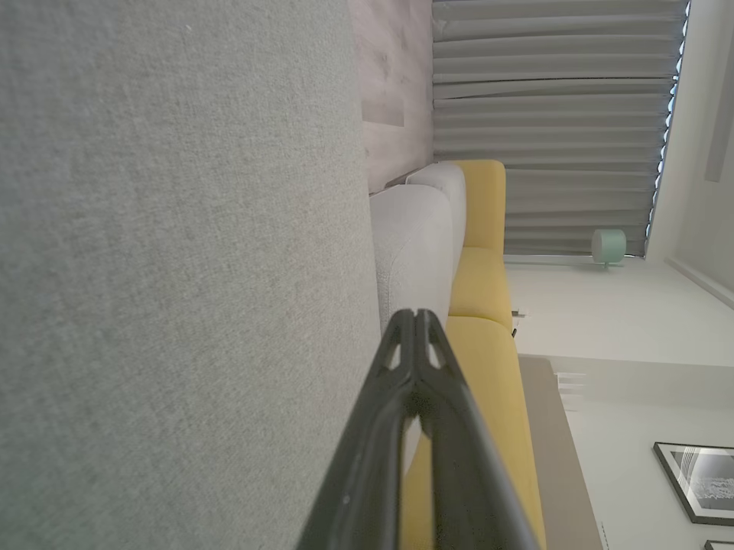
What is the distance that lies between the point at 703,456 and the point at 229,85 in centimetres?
217.9

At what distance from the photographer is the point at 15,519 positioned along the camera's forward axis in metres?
0.099

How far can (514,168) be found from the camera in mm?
3336

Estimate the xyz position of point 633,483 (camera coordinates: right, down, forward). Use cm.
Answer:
(112.2, 88.7, 139.0)

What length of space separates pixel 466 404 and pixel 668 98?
3.992 metres

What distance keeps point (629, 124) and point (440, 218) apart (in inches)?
112.48

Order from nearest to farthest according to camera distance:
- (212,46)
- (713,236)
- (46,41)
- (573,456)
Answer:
(46,41)
(212,46)
(573,456)
(713,236)

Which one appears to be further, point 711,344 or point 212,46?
point 711,344

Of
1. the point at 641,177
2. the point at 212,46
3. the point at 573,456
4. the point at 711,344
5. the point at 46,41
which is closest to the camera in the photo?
the point at 46,41

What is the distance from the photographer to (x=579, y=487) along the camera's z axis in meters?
1.145

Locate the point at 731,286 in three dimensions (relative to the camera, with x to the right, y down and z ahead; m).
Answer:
(2.665, 0.079, 2.376)

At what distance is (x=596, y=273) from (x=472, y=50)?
7.154 ft

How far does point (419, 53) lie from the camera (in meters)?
2.635

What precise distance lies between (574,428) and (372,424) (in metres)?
2.084

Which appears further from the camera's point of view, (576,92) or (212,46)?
(576,92)

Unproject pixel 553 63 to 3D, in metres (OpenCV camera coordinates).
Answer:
(1.552, -1.776, 2.977)

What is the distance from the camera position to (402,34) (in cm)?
210.8

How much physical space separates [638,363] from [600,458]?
1.815 feet

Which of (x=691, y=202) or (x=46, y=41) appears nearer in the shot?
(x=46, y=41)

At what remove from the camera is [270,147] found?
0.671ft

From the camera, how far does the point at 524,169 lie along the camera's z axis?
3312 millimetres

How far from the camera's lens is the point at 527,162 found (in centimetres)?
328.9

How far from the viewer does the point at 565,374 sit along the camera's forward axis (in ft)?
5.864
